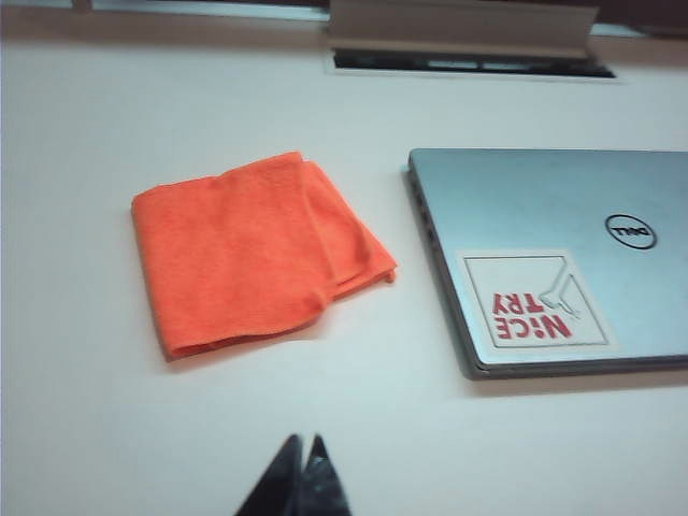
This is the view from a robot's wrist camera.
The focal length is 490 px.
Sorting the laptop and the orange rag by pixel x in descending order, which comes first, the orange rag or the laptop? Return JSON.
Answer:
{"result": "the laptop"}
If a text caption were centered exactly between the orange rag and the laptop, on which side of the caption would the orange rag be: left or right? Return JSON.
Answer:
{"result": "left"}
